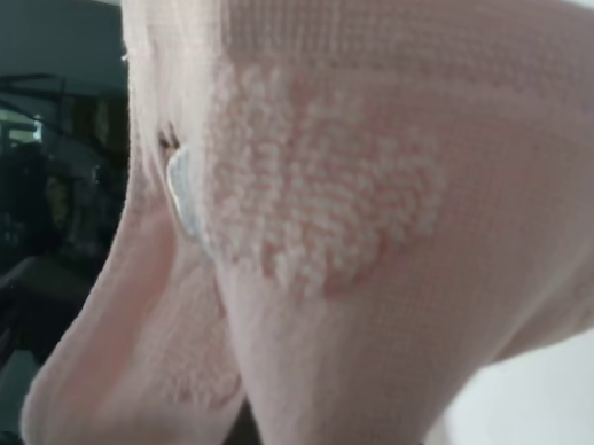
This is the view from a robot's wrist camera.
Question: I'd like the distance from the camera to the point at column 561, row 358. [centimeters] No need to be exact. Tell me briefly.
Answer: It's 31 centimeters away.

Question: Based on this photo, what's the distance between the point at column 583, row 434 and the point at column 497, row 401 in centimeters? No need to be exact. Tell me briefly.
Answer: Estimated: 5 centimeters.

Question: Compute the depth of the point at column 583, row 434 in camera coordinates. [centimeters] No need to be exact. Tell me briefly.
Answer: I'd estimate 30 centimeters.

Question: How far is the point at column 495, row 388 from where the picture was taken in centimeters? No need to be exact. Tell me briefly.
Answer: That's 35 centimeters.

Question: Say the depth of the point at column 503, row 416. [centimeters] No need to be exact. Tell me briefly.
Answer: Approximately 34 centimeters.

